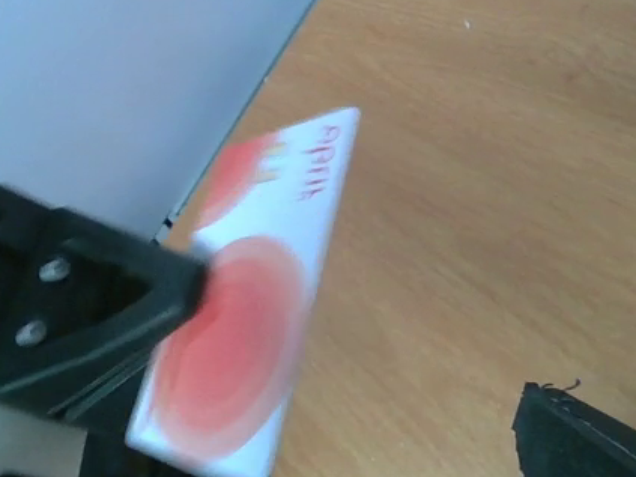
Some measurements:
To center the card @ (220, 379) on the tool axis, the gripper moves 0.6 cm left and 2.2 cm down.
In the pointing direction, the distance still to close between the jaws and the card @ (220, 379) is 3.5 cm.
